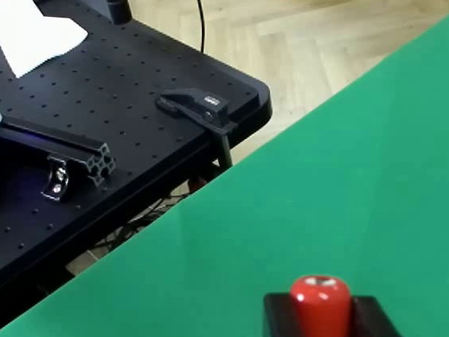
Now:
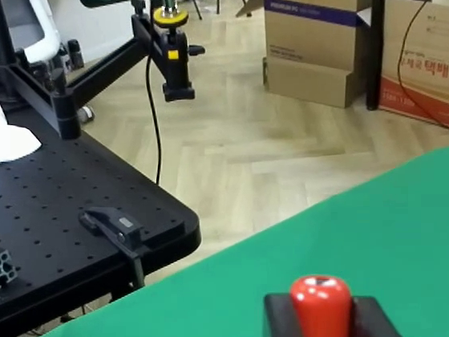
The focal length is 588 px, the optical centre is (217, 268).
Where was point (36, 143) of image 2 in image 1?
[82, 32]
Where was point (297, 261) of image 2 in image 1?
[382, 117]
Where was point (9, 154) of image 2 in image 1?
[60, 49]
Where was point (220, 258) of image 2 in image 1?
[305, 124]
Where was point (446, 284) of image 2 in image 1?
out of view
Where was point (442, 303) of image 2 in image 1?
out of view
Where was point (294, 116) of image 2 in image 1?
out of view
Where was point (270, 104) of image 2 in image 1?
out of view
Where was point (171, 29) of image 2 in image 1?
out of view
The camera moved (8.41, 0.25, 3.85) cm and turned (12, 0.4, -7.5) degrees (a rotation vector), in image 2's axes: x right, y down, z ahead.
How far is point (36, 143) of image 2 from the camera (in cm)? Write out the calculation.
Match in image 1: (82, 32)
Lens distortion: small
Corrected for the turn = (82, 32) rotated by (-12, -0.4, 7.5) degrees = (108, 151)
Shift in x = 108 - 36 = 72 px
Pixels from centre = 108 - 217 = -109 px
Depth = (focal length × move right - pixels from centre × move ahead) / shift = (588 × 8.41 - (-109) × 3.85) / 72 = (4945.08 - (-419.65)) / 72 = 5364.73 / 72 = 74.5 cm
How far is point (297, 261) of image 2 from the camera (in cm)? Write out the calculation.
Match in image 1: (382, 117)
Lens distortion: small
Corrected for the turn = (382, 117) rotated by (-12, -0.4, 7.5) degrees = (383, 265)
Shift in x = 383 - 297 = 86 px
Pixels from centre = 383 - 217 = 166 px
Depth = (focal length × move right - pixels from centre × move ahead) / shift = (588 × 8.41 - 166 × 3.85) / 86 = (4945.08 - 639.1) / 86 = 4305.98 / 86 = 50.1 cm
